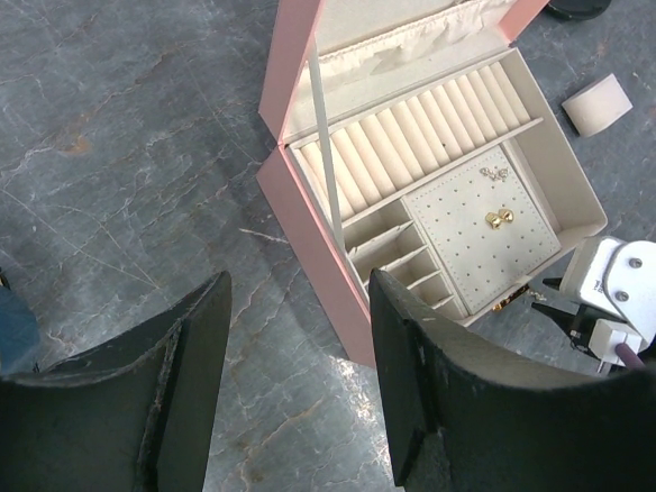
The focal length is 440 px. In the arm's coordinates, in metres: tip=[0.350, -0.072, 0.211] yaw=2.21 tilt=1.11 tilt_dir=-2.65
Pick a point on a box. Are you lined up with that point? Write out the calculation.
Box: at (402, 107)
Spot straight below the gripper: (230, 301)
Error right in the image ≈ 0.118 m
Error up in the image ≈ 0.143 m
Image right, in the arm's axes = (cos(yaw), sin(yaw)) = (cos(2.21), sin(2.21)) = (-0.597, 0.803)
Image up, in the arm's axes = (-sin(yaw), cos(yaw)) = (-0.803, -0.597)
Move = error right × image right + error up × image up = 0.118 × (-0.597, 0.803) + 0.143 × (-0.803, -0.597) = (-0.185, 0.009) m
Goal = tip + move = (0.350, -0.072) + (-0.185, 0.009) = (0.165, -0.063) m
Distance to move = √((-0.185)² + 0.009²) = 0.185 m
Lined up (within 0.02 m)? 0.185 ≥ 0.02, so no
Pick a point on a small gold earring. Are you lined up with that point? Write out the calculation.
Small gold earring: at (492, 217)
Spot straight below the gripper: (230, 301)
Error right in the image ≈ 0.187 m
Error up in the image ≈ 0.060 m
Image right, in the arm's axes = (cos(yaw), sin(yaw)) = (cos(2.21), sin(2.21)) = (-0.597, 0.803)
Image up, in the arm's axes = (-sin(yaw), cos(yaw)) = (-0.803, -0.597)
Move = error right × image right + error up × image up = 0.187 × (-0.597, 0.803) + 0.060 × (-0.803, -0.597) = (-0.160, 0.114) m
Goal = tip + move = (0.350, -0.072) + (-0.160, 0.114) = (0.190, 0.042) m
Distance to move = √((-0.160)² + 0.114²) = 0.196 m
Lined up (within 0.02 m)? 0.196 ≥ 0.02, so no
